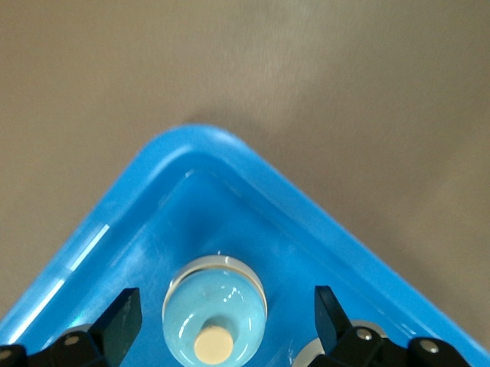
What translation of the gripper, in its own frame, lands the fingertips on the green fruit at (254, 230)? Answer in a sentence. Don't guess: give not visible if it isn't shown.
not visible
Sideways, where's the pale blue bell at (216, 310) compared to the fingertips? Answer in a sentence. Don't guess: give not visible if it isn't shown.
The left/right displacement of the pale blue bell at (216, 310) relative to the tool tip is 0.005 m left.
